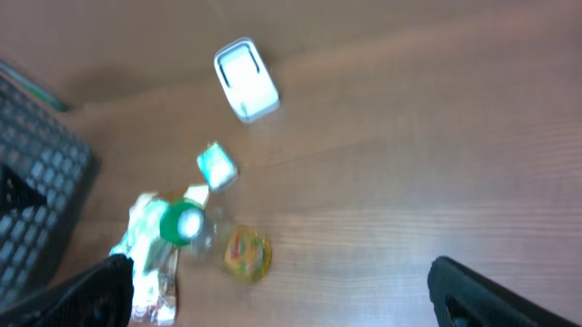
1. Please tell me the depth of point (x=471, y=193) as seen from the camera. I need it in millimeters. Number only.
375
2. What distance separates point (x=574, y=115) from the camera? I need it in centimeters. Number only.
38.0
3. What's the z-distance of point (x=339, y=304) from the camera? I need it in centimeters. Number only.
36.3
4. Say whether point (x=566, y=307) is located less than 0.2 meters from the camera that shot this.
no
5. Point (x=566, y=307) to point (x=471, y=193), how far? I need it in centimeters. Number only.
13.9
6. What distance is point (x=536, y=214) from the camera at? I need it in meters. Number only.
0.338
